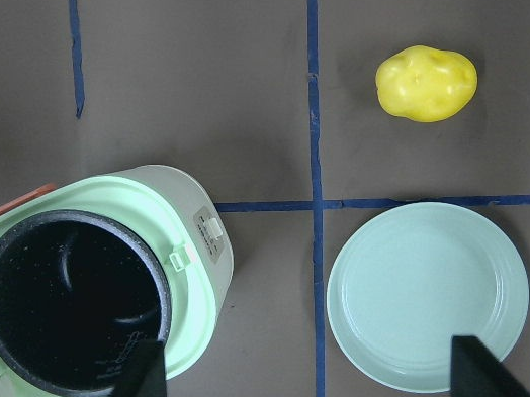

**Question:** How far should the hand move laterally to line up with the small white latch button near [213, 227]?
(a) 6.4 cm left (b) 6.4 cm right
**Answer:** a

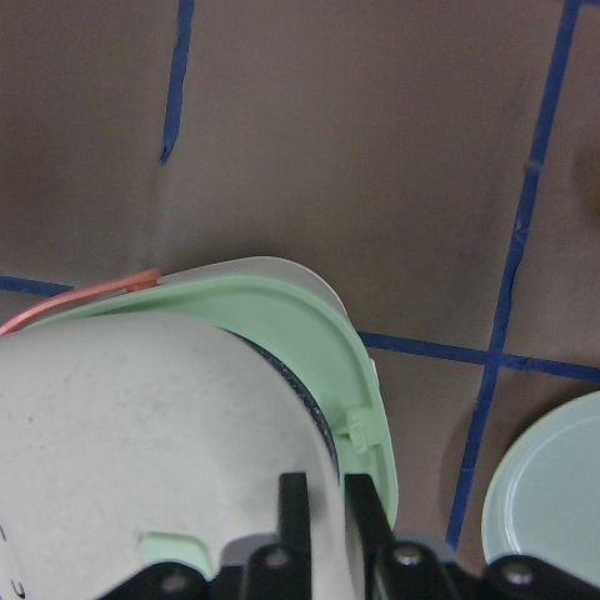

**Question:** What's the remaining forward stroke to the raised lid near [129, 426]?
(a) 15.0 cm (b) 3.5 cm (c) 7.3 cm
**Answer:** b

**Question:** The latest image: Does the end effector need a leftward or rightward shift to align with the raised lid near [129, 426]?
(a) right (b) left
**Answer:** b

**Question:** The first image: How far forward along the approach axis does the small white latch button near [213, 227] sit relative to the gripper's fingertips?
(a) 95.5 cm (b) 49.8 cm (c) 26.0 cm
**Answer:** c

